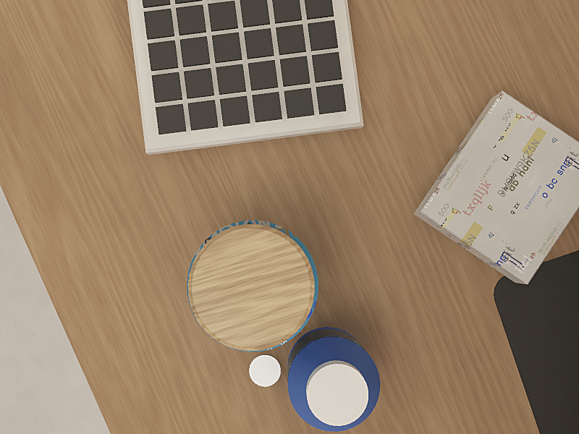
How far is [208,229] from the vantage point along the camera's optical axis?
517mm

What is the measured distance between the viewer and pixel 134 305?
0.52 m

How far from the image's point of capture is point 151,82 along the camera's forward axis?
0.51 metres

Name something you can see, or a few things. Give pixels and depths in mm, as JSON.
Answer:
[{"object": "coin", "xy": [265, 370], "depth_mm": 512}, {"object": "jar", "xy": [252, 286], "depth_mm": 386}]

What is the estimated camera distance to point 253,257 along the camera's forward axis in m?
0.39

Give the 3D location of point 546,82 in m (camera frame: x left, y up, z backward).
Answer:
(-0.157, 0.082, -0.522)

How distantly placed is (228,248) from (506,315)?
0.21 m

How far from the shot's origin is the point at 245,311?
386 mm

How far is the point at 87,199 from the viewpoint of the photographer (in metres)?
0.52

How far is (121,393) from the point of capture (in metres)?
0.51

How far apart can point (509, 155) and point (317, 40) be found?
13.0cm

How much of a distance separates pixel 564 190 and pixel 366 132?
12.0 cm

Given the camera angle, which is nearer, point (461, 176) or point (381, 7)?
point (461, 176)

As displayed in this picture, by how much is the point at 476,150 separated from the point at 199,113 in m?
0.16

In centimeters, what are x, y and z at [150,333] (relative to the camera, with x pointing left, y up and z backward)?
(8.4, -7.0, -51.4)

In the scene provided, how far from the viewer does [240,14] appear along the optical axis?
1.666 feet
